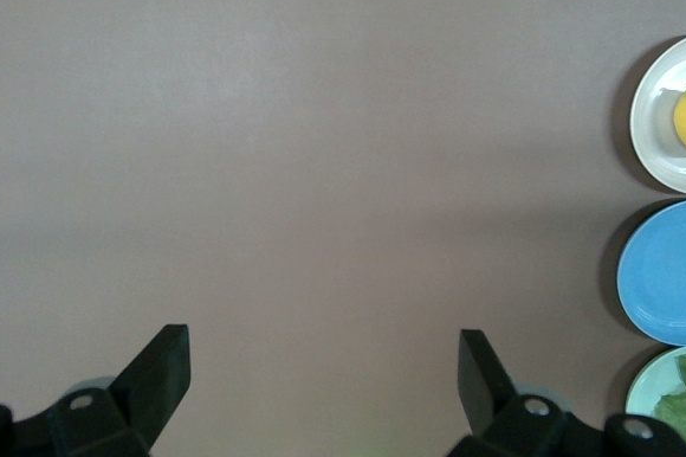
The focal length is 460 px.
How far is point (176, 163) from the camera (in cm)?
59.5
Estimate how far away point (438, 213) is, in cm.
59.9
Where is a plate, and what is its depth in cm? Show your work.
Pixel: (674, 258)
Endpoints: (672, 205), (672, 343)
Apparent size = 343 - 205 = 138 px
Physical size ≈ 18.9 cm
Depth = focal length · physical size / apparent size = 460 · 18.9 / 138 = 63.0 cm
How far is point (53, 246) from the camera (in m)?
0.618
